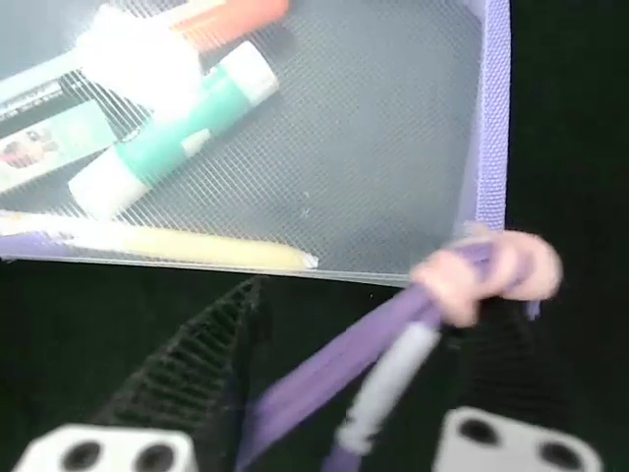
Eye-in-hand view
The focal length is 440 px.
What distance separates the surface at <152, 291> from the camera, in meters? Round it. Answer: About 0.19m.
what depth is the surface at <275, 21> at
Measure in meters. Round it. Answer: About 0.16m.
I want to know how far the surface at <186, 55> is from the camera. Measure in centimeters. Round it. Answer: About 16cm.
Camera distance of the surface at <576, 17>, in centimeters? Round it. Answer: About 20cm.
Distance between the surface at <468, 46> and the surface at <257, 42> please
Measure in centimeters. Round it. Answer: About 9cm.
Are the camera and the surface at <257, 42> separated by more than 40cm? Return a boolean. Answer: False
